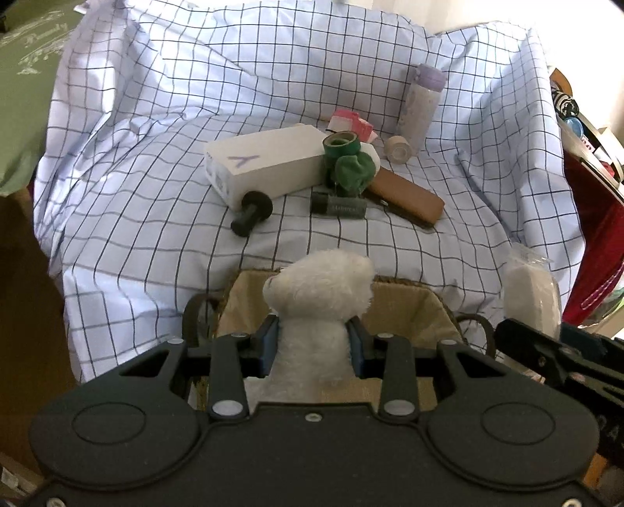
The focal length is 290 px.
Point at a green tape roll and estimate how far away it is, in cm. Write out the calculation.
Location: (341, 143)
Edge pixels: (323, 148), (359, 140)
Apparent size = √((359 - 323)² + (148 - 140)²) = 37 px
True size ≈ 4.5 cm
Depth = focal length · true size / apparent size = 290 · 4.5 / 37 = 35.3 cm
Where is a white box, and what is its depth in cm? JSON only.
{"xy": [276, 162], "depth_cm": 32.7}
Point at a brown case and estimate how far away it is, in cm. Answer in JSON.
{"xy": [408, 199], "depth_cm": 38.2}
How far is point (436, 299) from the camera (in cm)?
30.1
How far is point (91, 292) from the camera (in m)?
0.259
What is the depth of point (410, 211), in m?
0.370
